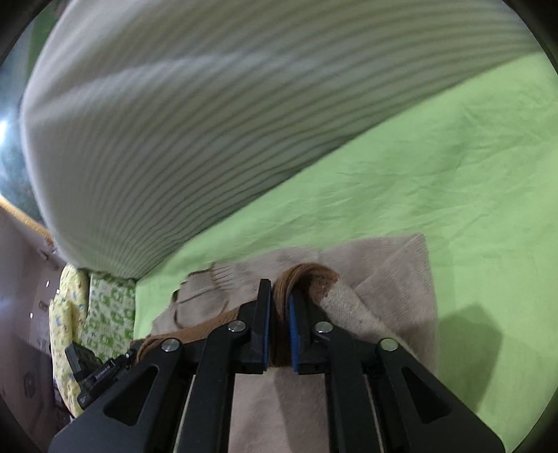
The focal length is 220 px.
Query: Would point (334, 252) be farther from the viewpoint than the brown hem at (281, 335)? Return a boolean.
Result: True
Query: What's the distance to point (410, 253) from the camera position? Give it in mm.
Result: 105 mm.
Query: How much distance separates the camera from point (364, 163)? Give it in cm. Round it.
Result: 14 cm.
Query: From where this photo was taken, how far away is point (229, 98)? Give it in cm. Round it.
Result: 13 cm.
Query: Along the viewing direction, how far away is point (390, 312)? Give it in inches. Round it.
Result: 4 in.
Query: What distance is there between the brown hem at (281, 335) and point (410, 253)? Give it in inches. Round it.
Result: 3 in.
